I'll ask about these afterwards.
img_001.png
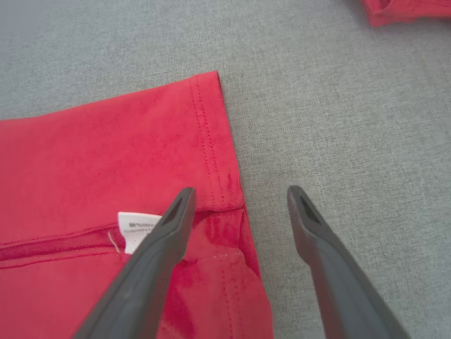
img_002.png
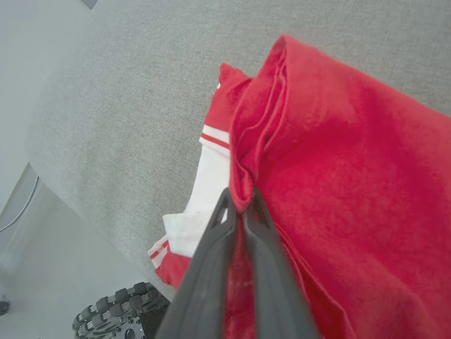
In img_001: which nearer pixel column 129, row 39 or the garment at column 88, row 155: The garment at column 88, row 155
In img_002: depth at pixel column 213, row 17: 0.26 m
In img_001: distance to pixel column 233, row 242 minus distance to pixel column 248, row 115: -0.03 m
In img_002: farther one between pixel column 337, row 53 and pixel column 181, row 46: Pixel column 181, row 46
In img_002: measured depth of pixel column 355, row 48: 0.17 m
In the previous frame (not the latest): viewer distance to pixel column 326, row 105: 0.14 m
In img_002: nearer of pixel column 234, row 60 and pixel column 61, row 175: Pixel column 234, row 60
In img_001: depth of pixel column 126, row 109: 0.16 m
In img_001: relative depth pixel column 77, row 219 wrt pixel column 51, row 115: -0.03 m
